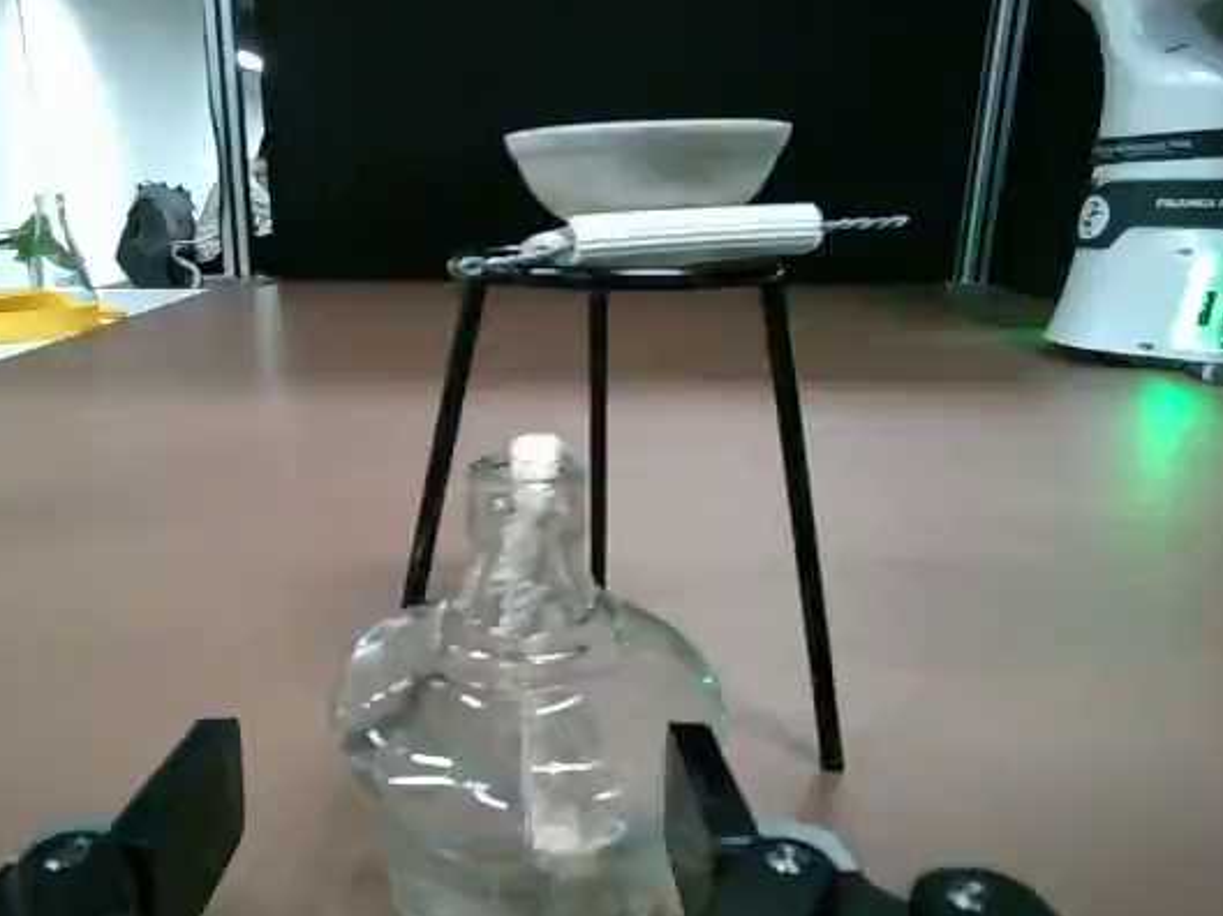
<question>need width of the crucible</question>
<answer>1.8 centimeters</answer>
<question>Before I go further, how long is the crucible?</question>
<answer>5.8 centimeters</answer>
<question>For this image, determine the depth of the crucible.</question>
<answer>19.0 centimeters</answer>
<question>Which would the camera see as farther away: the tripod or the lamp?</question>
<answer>The tripod</answer>
